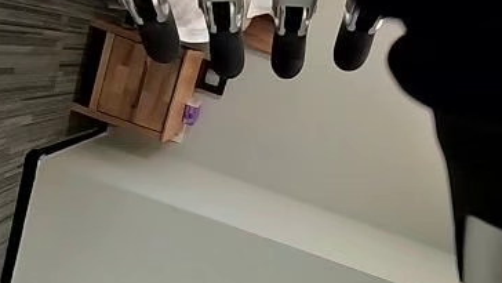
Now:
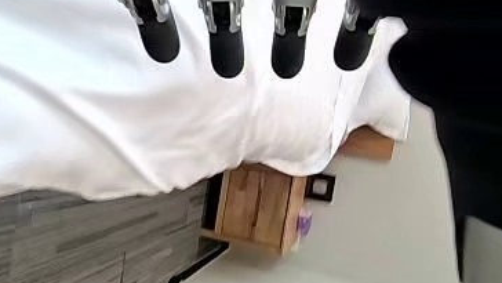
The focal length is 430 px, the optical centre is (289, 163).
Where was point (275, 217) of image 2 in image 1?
[159, 100]
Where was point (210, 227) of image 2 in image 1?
[84, 102]
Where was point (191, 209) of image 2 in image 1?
[60, 76]
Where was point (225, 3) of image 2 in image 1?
on the gripper
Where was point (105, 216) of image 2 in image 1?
out of view
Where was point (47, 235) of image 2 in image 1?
out of view
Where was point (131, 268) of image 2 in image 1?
out of view
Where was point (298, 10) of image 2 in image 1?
on the gripper
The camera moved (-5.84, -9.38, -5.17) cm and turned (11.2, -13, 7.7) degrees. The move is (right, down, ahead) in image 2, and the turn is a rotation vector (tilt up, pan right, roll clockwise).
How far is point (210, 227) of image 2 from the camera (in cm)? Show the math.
Same point in image 1: (84, 102)
Lens distortion: small
Without the rotation = (84, 102) rotated by (-11.2, 13, -7.7) degrees = (194, 208)
Shift in y = 208 - 227 = -19 px
Pixels from centre = 208 - 163 = 45 px
Depth = (focal length * move down - pixels from centre * move ahead) / shift = (430 * (-9.38) - 45 * (-5.17)) / (-19) = (-4033.4 - (-232.65)) / (-19) = -3800.75 / (-19) = 200.0 cm
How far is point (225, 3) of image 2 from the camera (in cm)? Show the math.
Same point in image 1: it moves with the camera, so can't triangulate
Depth by eye: about 15.5 cm
